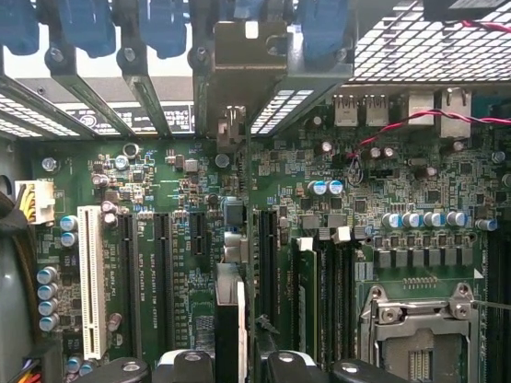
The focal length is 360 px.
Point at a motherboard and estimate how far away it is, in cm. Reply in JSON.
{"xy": [356, 244], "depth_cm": 20.6}
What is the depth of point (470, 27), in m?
0.11
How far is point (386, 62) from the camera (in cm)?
15.2
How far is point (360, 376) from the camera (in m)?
0.10
